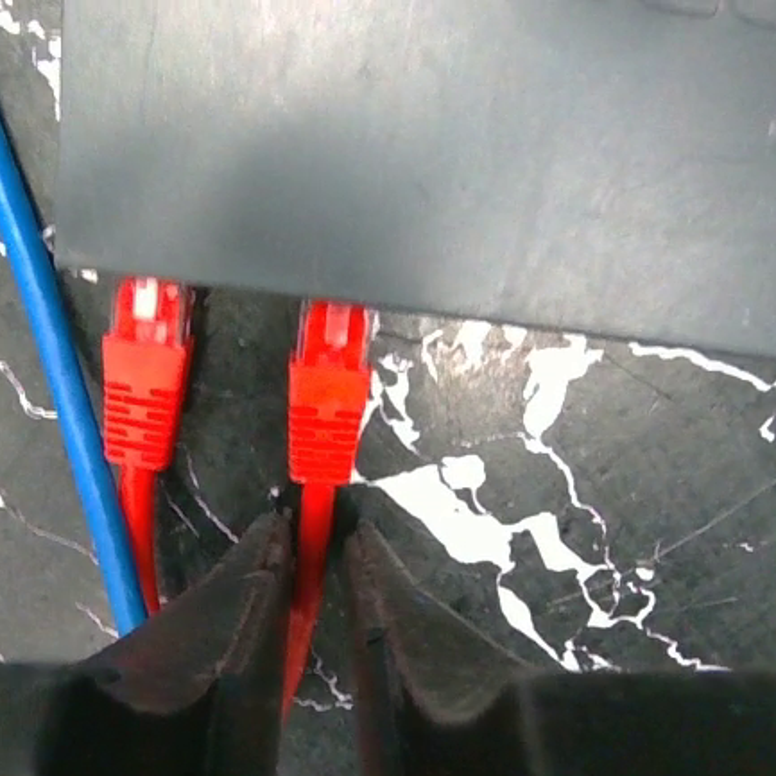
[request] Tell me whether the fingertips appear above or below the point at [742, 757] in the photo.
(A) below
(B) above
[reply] B
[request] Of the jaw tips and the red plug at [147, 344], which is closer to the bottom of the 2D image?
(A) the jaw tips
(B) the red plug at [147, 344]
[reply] A
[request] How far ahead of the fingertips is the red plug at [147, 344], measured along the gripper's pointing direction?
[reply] 0.2 in
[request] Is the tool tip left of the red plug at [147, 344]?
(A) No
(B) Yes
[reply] A
